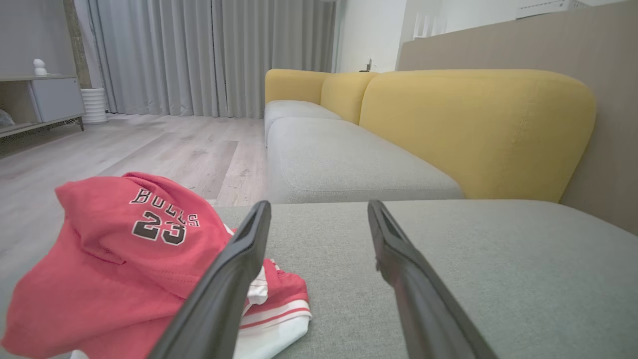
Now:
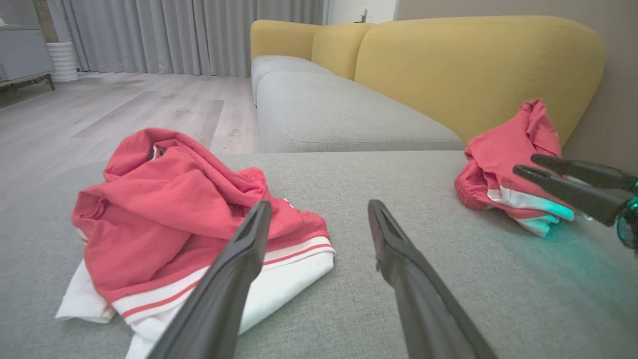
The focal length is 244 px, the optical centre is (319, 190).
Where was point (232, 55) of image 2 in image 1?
[248, 98]
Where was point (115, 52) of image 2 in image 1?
[142, 96]
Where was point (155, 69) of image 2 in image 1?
[177, 111]
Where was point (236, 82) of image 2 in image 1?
[250, 123]
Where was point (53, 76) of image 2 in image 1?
[84, 118]
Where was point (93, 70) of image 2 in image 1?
[121, 111]
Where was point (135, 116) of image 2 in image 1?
[154, 156]
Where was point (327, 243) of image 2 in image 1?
[304, 307]
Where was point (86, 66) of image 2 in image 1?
[114, 108]
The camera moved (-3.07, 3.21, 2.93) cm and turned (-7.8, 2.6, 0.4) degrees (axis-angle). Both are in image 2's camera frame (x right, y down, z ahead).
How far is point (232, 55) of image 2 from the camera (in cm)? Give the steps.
Match in image 1: (248, 98)
Lens distortion: small
Corrected for the turn = (248, 98) rotated by (7.8, -2.6, -0.4) degrees = (230, 57)
Shift in x = 230 − 232 = -2 px, too small to triangulate
Depth by eye ≈ 311.8 cm
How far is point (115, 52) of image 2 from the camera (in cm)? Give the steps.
Match in image 1: (142, 96)
Lens distortion: too large to triangulate
Depth by eye ≈ 275.9 cm
